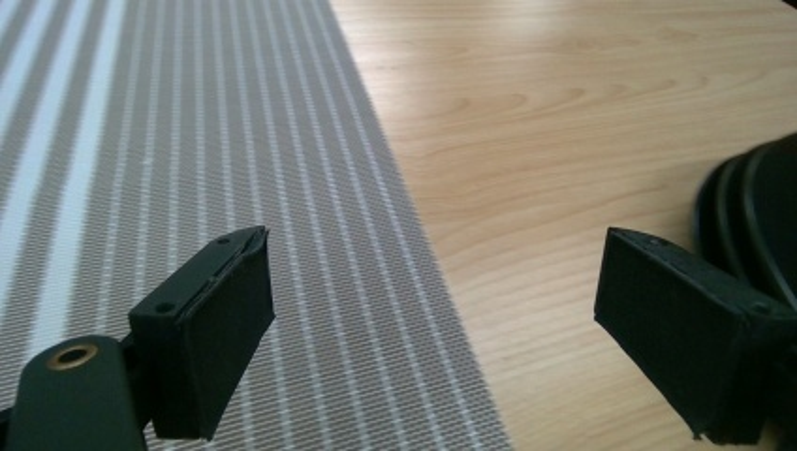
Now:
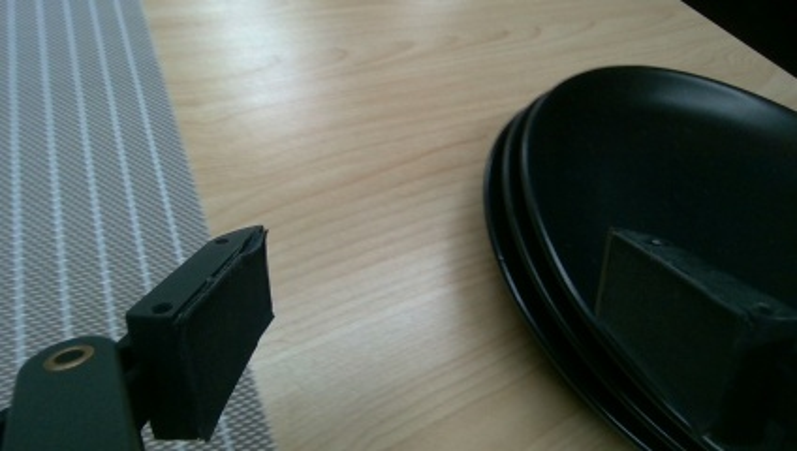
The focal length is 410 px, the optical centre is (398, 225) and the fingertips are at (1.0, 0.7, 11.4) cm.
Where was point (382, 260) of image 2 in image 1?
[585, 297]
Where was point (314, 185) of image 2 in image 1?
[515, 221]
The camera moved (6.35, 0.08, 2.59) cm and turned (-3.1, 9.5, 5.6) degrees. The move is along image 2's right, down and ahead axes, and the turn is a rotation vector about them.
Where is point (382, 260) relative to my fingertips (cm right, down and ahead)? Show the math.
Same point in image 1: (585, 297)
Lens distortion: small
Corrected for the turn = (585, 297) rotated by (3.1, -9.5, -5.6) degrees = (512, 257)
Disparity in x = 512 - 382 = 130 px
Pixels from centre = 512 - 398 = 114 px
Depth = (focal length * move right - pixels from centre * move ahead) / disparity = (410 * 6.35 - 114 * 2.59) / 130 = (2603.5 - 295.26) / 130 = 2308.24 / 130 = 17.8 cm
Right of the camera = (x - centre x) * depth / focal length = (382 - 398) * 17.8 / 410 = -0.7 cm
Down from the camera = (y - centre y) * depth / focal length = (260 - 225) * 17.8 / 410 = 1.5 cm
Offset = (right, down, depth) - fingertips = (-0.7, 1.5, 17.8) - (1.0, 0.7, 11.4) = (-1.7, 0.8, 6.4) cm
Would closing now pinch that exact spot? no
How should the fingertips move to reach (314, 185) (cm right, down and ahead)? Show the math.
Same point in image 1: (515, 221)
Lens distortion: small
Corrected for the turn = (515, 221) rotated by (3.1, -9.5, -5.6) degrees = (443, 191)
Disparity in x = 443 - 314 = 129 px
Pixels from centre = 443 - 398 = 45 px
Depth = (focal length * move right - pixels from centre * move ahead) / disparity = (410 * 6.35 - 45 * 2.59) / 129 = (2603.5 - 116.55) / 129 = 2486.95 / 129 = 19.3 cm
Right of the camera = (x - centre x) * depth / focal length = (314 - 398) * 19.3 / 410 = -4.0 cm
Down from the camera = (y - centre y) * depth / focal length = (185 - 225) * 19.3 / 410 = -1.9 cm
Offset = (right, down, depth) - fingertips = (-4.0, -1.9, 19.3) - (1.0, 0.7, 11.4) = (-5.0, -2.6, 7.9) cm
Would closing now pinch that exact spot? no
